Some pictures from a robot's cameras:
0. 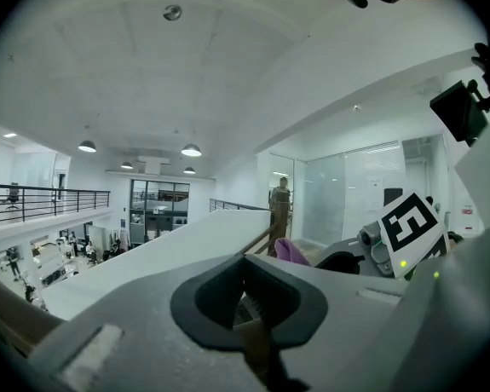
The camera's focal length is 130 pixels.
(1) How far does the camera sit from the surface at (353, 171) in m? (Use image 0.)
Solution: 2.30 m.
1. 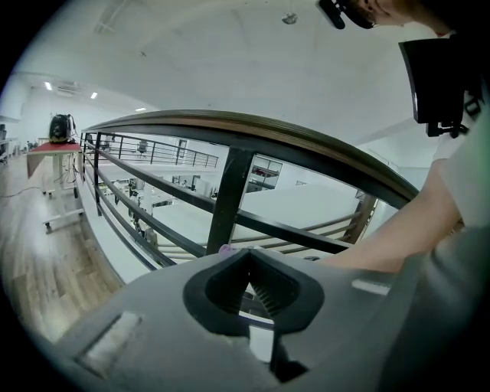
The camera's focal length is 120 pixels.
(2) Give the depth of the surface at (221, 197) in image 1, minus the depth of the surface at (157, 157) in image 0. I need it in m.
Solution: -4.22 m.
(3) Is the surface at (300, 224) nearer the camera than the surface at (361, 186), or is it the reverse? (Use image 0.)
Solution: The surface at (361, 186).
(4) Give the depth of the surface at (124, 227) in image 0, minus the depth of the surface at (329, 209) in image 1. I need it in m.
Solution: 3.51 m.
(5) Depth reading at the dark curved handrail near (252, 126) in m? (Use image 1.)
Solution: 0.23 m.
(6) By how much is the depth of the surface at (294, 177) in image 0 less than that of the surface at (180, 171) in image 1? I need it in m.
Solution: 1.38 m.
